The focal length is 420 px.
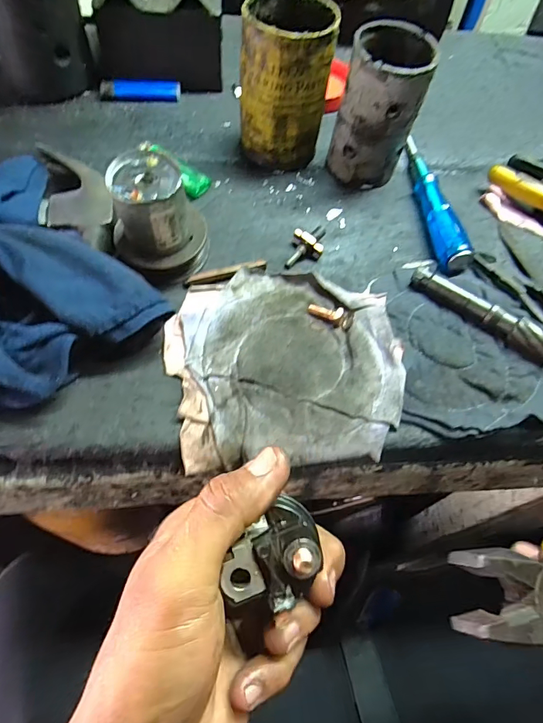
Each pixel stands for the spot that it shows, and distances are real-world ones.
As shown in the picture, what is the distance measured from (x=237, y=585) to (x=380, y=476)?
0.17 m

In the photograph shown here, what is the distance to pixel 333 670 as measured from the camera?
16.06 inches

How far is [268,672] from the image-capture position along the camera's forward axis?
176mm

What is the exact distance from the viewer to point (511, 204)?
40.5 cm

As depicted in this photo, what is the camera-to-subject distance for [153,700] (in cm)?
14.4

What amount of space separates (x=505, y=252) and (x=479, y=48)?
14.92 inches

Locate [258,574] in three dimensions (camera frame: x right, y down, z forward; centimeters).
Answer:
(-0.5, 8.5, 16.9)

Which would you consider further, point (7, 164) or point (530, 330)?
point (7, 164)

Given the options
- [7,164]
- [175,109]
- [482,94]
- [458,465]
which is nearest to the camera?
[458,465]

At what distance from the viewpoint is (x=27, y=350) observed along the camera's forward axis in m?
0.27

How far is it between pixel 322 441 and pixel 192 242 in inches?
7.36

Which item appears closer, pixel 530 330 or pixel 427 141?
pixel 530 330

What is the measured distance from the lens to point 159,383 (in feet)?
0.97

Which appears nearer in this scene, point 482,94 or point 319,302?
point 319,302

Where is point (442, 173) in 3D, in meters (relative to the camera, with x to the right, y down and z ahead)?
(0.175, -0.193, 0.433)

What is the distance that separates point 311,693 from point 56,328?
391mm

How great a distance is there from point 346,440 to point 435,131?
37.6cm

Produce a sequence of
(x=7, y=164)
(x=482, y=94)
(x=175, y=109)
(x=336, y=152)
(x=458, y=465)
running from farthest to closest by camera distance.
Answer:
(x=482, y=94) → (x=175, y=109) → (x=336, y=152) → (x=7, y=164) → (x=458, y=465)

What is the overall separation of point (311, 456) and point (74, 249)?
0.706ft

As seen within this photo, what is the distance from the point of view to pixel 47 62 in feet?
1.34

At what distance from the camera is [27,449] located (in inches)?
10.72

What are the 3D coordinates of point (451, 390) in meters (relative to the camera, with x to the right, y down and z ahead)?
(0.123, 0.020, 0.291)

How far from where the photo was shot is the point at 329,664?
41.4 centimetres
